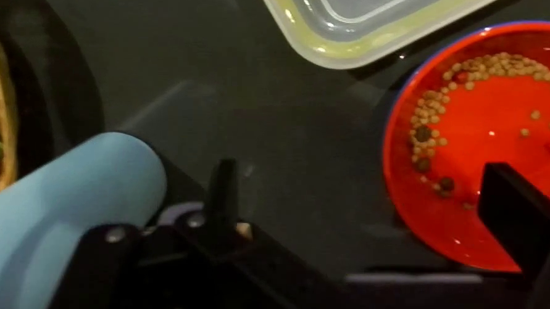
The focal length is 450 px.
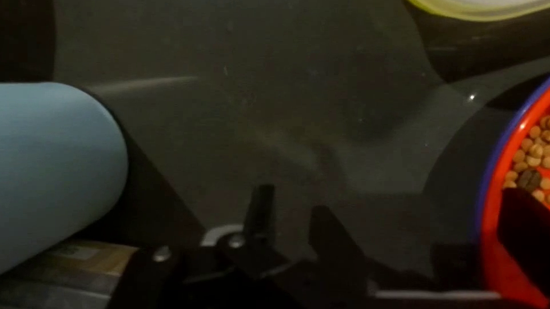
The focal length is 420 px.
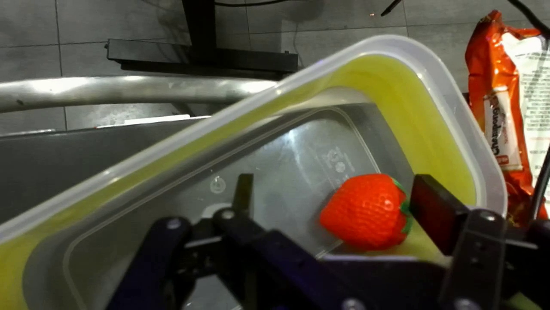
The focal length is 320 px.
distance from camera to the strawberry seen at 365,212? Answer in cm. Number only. 16.4
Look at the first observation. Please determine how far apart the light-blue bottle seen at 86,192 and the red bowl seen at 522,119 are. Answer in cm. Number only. 26.6
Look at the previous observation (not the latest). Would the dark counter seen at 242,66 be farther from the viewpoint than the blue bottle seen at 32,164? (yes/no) Yes
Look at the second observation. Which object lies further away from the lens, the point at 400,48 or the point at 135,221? point at 135,221
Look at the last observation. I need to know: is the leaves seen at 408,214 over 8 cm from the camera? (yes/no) Yes
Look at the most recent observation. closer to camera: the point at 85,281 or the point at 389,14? point at 85,281
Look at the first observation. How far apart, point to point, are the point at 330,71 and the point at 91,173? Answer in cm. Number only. 16.1
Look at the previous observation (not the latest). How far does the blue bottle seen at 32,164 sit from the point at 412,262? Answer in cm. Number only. 16.5
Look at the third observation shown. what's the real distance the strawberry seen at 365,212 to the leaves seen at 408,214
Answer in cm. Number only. 2.2
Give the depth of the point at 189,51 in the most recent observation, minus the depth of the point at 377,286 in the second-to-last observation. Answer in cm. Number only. 73.4
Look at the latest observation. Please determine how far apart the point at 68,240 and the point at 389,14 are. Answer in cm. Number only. 122.2
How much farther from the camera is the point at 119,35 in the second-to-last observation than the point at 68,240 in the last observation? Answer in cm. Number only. 2.9
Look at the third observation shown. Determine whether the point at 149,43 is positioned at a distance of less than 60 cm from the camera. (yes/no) No
